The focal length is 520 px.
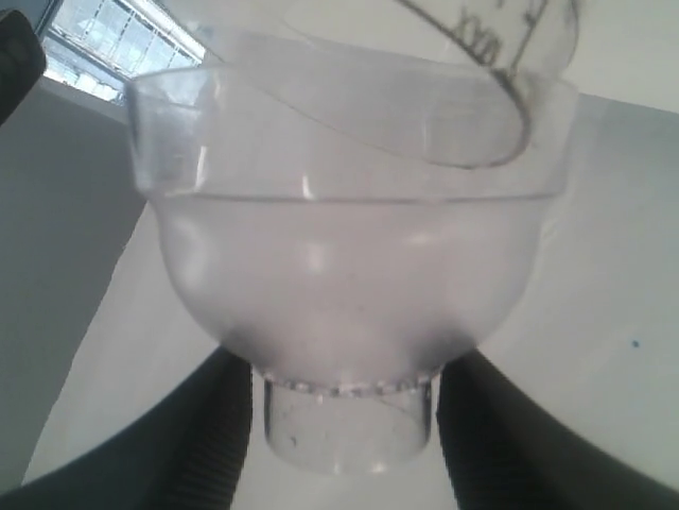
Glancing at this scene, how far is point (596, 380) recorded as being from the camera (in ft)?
1.233

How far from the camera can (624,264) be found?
0.387 meters

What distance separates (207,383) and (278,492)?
0.424 meters

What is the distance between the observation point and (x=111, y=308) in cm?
61.6

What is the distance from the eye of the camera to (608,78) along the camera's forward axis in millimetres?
396

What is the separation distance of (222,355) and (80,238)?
2.295ft

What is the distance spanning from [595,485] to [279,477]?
45.2cm

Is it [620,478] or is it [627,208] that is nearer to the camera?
[620,478]

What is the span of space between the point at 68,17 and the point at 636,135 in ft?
5.689

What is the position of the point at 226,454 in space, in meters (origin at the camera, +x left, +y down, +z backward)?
(0.020, 0.041, -0.096)

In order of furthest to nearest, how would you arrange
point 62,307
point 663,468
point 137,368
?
point 62,307
point 137,368
point 663,468

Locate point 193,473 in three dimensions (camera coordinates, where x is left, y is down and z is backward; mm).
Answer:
(21, 35, -77)

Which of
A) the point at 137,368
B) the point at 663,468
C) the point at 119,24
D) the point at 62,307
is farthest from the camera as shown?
the point at 119,24

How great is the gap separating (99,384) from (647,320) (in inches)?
21.35

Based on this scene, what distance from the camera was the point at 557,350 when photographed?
39.2 centimetres

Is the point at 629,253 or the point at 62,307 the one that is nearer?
the point at 629,253

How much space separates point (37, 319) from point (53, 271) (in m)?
0.064

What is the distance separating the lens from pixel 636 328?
0.373 m

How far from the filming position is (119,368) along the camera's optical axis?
22.92 inches

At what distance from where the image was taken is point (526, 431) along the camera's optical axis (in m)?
0.080

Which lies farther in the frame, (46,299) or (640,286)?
(46,299)

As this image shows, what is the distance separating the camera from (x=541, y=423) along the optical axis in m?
0.083

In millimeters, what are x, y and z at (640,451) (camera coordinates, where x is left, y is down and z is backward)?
(-202, 147, -354)
